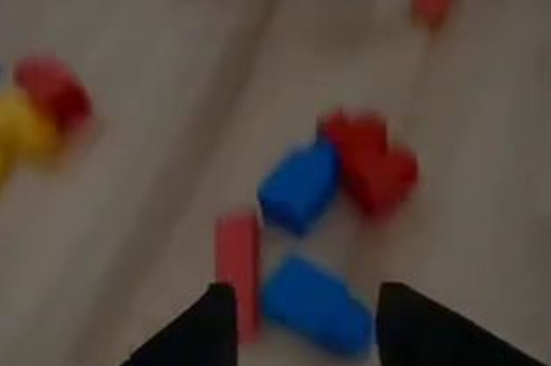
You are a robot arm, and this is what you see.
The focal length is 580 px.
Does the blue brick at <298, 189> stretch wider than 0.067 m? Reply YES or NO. NO
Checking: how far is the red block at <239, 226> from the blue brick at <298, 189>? Around 0.043 m
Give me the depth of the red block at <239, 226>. Around 0.351 m
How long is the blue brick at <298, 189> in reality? Around 0.061 m
